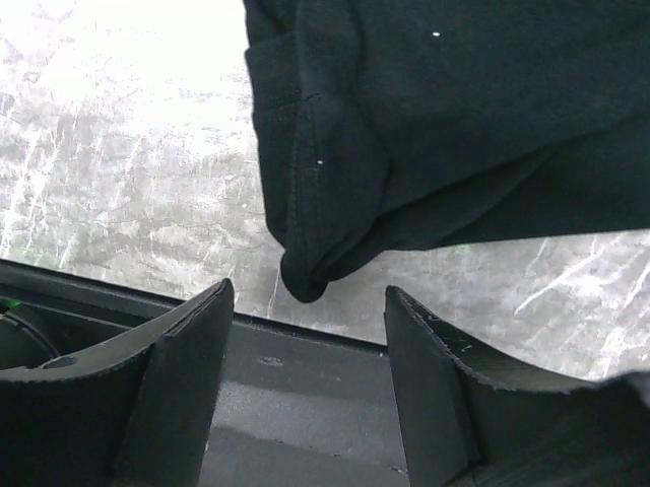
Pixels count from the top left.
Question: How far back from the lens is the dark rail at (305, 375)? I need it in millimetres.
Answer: approximately 190 millimetres

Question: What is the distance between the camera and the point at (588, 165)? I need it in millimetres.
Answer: approximately 141 millimetres

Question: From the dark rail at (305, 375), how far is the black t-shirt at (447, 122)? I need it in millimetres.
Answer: approximately 128 millimetres

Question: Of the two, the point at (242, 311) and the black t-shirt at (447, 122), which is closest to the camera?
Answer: the black t-shirt at (447, 122)

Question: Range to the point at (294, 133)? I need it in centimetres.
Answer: approximately 14.7 centimetres

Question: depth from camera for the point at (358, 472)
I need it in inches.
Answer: approximately 8.1 inches

